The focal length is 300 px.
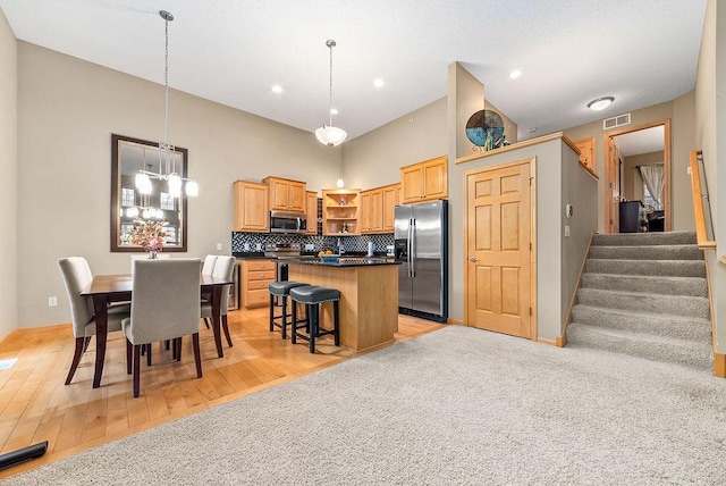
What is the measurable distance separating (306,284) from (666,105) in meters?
6.71

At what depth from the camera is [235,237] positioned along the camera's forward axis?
5539mm

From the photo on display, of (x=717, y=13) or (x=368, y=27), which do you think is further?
(x=368, y=27)

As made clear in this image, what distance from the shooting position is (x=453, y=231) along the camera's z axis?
13.7 feet

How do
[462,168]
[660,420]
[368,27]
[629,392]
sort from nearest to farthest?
[660,420] → [629,392] → [368,27] → [462,168]

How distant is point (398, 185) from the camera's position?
18.8 feet

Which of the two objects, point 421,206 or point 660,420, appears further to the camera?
point 421,206

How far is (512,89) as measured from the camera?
475 centimetres

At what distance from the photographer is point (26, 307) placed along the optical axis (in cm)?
373

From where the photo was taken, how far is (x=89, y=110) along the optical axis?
4129 mm

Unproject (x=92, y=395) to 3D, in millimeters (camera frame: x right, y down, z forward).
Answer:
(-1915, 1080, 2105)

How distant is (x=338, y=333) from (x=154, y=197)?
3.74m

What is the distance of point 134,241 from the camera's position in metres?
4.35

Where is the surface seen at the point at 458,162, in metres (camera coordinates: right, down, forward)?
(1.31, -1.09, 4.07)

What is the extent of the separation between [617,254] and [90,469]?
5487 millimetres

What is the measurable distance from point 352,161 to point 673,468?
6.59m

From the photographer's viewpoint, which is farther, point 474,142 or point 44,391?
point 474,142

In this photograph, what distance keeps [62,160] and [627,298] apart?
7.16 meters

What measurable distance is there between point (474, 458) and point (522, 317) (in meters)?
2.32

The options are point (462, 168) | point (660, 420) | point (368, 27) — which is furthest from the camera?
point (462, 168)

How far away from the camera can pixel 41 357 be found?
2838mm

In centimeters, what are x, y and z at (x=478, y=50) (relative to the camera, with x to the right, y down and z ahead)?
(148, -247, 382)

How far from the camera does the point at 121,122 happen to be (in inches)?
172
